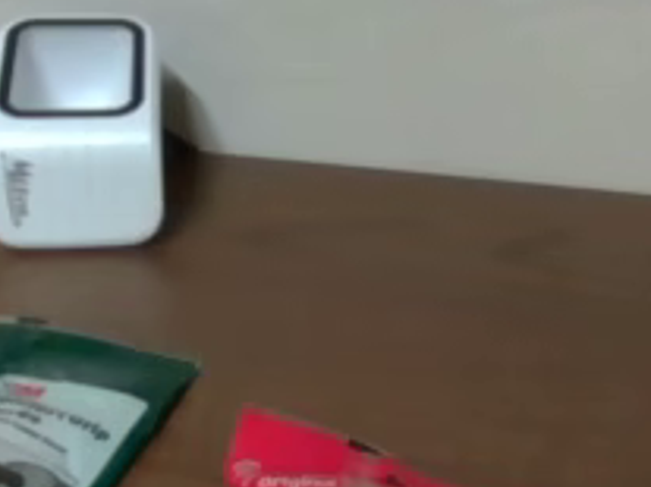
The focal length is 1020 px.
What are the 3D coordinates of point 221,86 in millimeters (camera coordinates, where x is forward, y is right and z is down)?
(622, -61, -93)

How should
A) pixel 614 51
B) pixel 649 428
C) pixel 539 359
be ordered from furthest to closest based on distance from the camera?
pixel 614 51, pixel 539 359, pixel 649 428

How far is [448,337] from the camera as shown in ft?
1.511

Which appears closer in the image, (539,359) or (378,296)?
(539,359)

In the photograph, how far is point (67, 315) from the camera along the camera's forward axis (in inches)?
18.57

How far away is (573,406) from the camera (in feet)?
1.358

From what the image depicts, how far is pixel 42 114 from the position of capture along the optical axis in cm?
50.5

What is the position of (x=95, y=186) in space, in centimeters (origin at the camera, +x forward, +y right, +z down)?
(50.0, -10.9, -2.7)

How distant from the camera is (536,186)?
0.615 m

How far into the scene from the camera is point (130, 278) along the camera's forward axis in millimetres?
503

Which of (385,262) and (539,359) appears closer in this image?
(539,359)

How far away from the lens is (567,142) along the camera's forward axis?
1.975 feet

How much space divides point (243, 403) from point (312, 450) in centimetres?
8.1

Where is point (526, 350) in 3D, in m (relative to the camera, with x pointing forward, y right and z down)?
(0.451, 0.090, 0.048)

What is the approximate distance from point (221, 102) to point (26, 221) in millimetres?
165

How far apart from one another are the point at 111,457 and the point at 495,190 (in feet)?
1.046

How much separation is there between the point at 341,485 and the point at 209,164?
349 millimetres

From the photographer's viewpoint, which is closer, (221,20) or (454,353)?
(454,353)

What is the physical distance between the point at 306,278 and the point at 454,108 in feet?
0.527

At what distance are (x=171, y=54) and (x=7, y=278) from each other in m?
0.185

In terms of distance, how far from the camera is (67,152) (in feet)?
1.613

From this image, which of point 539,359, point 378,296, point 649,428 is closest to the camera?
point 649,428

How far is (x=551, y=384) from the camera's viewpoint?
0.428m
